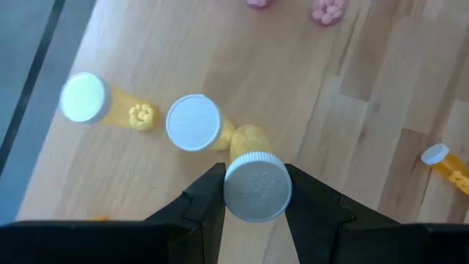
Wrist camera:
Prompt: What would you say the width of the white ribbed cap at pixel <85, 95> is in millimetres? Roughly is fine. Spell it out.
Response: twenty-seven millimetres

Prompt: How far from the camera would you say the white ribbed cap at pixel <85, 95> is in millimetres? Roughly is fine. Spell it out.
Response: one hundred twenty-one millimetres

